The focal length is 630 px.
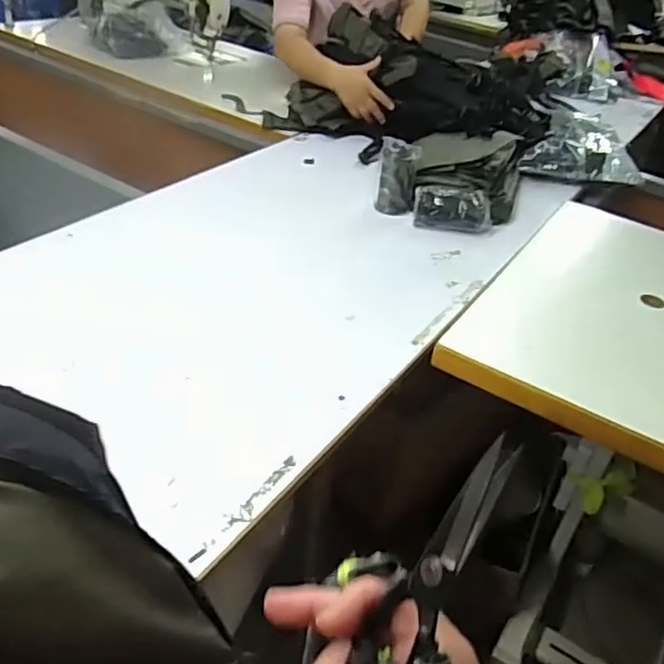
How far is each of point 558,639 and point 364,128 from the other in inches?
45.36

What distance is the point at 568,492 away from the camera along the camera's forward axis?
122.5cm

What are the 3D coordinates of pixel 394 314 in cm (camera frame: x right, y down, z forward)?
(9.1, -2.6, 92.8)

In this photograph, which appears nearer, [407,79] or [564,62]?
[407,79]

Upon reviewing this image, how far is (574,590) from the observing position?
1.338 metres

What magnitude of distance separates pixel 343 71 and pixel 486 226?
0.540m

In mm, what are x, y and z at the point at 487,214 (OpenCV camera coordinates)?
(280, -212, 1129)

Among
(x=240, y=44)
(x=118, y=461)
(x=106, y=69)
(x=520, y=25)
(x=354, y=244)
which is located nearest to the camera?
(x=118, y=461)

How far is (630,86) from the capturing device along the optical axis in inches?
74.79

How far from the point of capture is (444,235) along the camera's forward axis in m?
1.129

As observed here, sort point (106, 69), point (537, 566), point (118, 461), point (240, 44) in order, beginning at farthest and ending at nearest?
point (240, 44) > point (106, 69) > point (537, 566) > point (118, 461)

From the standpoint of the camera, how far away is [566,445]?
3.992ft

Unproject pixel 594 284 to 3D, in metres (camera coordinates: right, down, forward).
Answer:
(0.422, -0.076, 1.008)

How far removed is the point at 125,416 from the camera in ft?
2.393

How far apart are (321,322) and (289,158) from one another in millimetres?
535

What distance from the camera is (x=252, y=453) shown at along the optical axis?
70.3 centimetres

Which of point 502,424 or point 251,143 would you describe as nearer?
point 502,424

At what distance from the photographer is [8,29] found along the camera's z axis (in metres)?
1.843

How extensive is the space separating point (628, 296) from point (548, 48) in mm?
1254

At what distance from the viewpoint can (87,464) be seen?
0.259m

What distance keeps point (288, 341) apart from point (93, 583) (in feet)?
2.099

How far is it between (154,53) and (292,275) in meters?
1.131

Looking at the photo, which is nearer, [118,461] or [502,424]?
[118,461]
